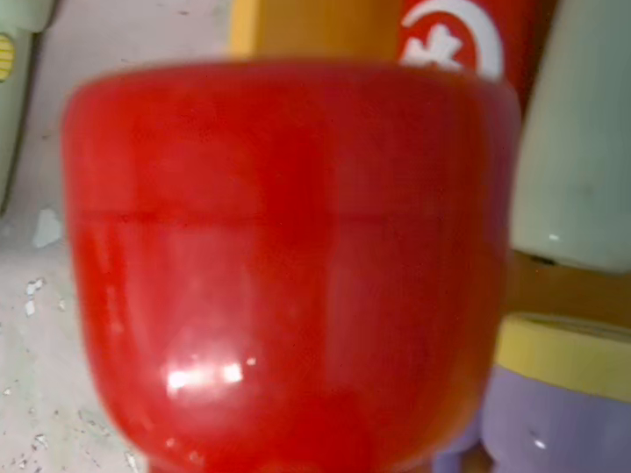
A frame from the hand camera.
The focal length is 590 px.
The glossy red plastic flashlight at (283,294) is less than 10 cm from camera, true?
Yep
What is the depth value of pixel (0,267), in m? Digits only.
0.305
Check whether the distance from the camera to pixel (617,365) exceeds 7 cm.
Yep
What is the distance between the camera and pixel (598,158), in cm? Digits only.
14.1
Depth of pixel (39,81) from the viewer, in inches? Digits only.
11.8
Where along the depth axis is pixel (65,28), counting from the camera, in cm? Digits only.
29.3
